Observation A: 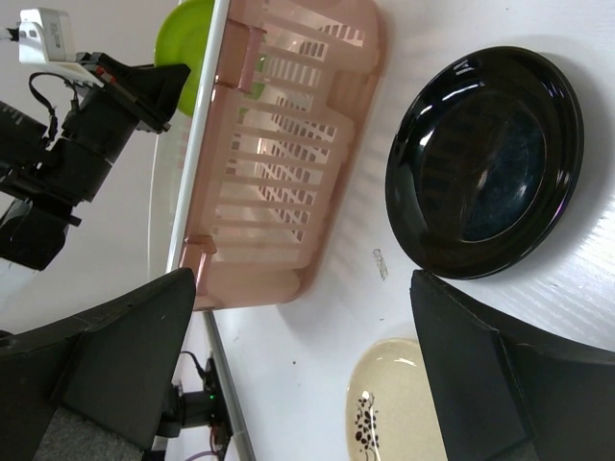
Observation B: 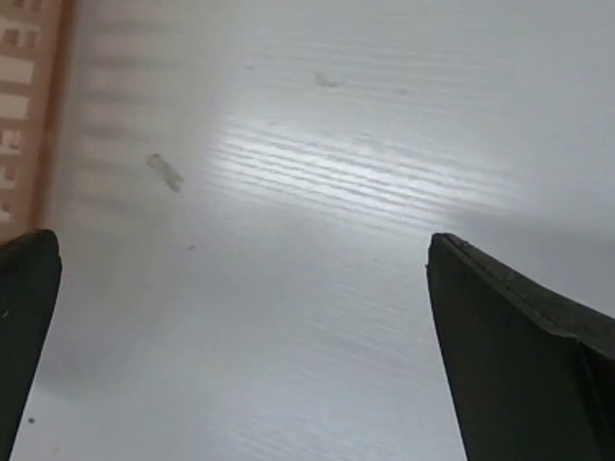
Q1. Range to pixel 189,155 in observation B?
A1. ~37.9 centimeters

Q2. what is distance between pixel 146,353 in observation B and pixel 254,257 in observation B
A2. ~9.9 centimeters

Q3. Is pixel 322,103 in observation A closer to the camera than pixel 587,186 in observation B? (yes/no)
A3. no

